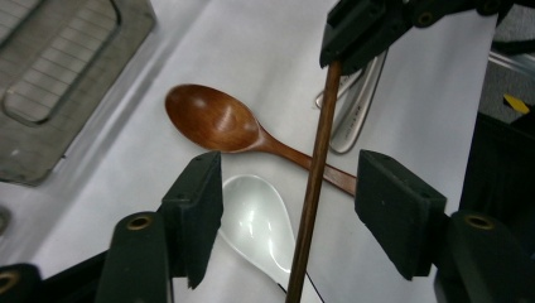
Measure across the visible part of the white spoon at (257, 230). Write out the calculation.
True size ≈ 5.1 cm
Endpoints: (254, 264), (263, 179)
Apparent size = √((263 - 254)² + (264 - 179)²) = 85 px
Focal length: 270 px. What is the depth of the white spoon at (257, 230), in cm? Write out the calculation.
Depth = focal length × true size / apparent size = 270 × 5.1 / 85 = 16.2 cm
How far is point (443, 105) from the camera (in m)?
0.219
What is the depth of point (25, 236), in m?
0.164
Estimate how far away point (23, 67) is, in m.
0.128
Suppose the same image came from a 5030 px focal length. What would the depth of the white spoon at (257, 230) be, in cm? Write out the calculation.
Depth = focal length × true size / apparent size = 5030 × 5.1 / 85 = 301.8 cm
